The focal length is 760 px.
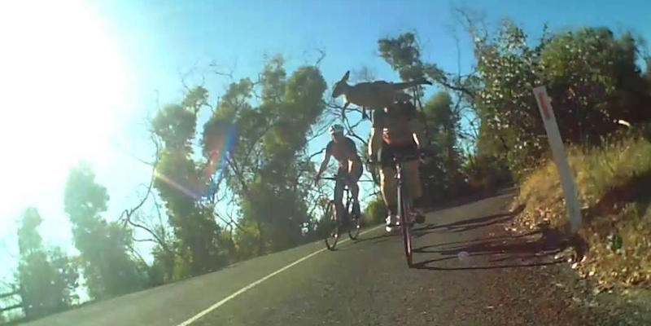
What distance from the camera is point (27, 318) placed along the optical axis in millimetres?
16938

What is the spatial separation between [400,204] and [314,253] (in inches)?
190

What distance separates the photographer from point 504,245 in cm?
977

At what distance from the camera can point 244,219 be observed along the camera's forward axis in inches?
1983

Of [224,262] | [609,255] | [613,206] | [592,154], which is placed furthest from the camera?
[224,262]

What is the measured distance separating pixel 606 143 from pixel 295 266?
5.46 m

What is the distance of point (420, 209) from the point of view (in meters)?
10.9

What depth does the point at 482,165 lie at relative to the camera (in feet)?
150

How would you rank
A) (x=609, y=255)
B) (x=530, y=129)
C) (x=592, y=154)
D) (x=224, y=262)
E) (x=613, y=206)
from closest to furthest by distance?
(x=609, y=255) < (x=613, y=206) < (x=592, y=154) < (x=530, y=129) < (x=224, y=262)

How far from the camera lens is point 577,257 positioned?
7562mm

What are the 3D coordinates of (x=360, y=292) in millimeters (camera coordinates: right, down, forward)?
(365, 1371, 7996)

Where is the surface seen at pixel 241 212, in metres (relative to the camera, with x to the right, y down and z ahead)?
(-5.57, 3.26, 50.09)

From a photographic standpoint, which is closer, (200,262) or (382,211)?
(382,211)

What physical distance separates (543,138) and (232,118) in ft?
114

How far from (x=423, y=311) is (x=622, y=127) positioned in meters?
9.73

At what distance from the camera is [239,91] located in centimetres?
4872

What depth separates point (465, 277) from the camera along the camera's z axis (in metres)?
7.93

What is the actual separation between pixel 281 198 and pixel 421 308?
42590 mm

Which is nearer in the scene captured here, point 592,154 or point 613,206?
point 613,206

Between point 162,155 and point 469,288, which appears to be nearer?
point 469,288

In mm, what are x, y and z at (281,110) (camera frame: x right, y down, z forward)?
(-2848, -3371, 48625)

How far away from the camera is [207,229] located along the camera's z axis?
156 feet

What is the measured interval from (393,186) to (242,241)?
40.6 metres
